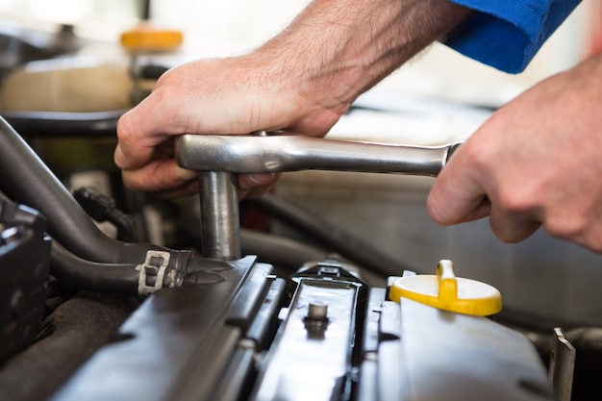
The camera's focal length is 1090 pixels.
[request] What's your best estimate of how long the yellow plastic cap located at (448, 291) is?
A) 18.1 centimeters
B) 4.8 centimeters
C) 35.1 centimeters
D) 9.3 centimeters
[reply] B) 4.8 centimeters
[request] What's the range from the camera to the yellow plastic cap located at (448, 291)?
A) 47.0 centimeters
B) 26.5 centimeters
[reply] A) 47.0 centimeters
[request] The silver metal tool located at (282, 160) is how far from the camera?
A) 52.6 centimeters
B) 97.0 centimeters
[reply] A) 52.6 centimeters
